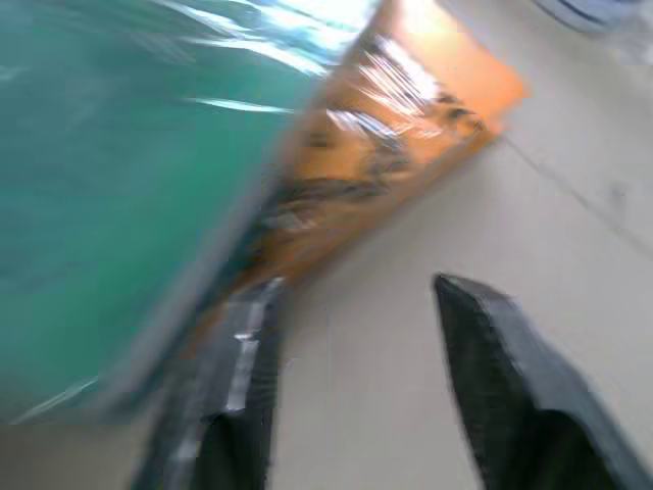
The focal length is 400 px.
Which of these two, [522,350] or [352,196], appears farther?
[352,196]

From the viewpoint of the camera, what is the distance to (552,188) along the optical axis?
0.694ft

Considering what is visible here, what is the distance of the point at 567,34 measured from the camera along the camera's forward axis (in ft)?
0.885

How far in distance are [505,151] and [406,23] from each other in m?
0.083

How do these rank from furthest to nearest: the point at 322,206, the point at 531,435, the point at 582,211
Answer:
the point at 582,211, the point at 322,206, the point at 531,435

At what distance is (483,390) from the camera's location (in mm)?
71

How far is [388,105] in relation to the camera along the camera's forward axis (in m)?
0.167

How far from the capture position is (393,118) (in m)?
0.165

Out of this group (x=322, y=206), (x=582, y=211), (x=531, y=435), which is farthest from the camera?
(x=582, y=211)

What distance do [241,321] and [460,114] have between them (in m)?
0.148

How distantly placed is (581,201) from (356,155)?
14.0cm

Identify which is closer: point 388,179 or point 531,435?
point 531,435

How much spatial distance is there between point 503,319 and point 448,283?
2.0 centimetres

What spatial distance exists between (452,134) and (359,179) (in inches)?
2.16

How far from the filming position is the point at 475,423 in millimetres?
74

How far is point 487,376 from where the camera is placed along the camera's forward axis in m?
0.070

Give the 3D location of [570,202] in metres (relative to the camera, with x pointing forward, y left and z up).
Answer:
(0.211, -0.132, 0.022)

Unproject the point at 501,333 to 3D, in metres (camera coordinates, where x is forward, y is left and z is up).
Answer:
(0.068, -0.031, -0.015)

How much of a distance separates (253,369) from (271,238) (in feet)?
0.239

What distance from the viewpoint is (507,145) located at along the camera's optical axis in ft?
0.706

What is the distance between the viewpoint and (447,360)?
89 millimetres

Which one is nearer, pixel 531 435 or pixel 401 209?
pixel 531 435

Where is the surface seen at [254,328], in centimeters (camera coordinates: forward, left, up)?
(7.1, 1.2, -1.5)
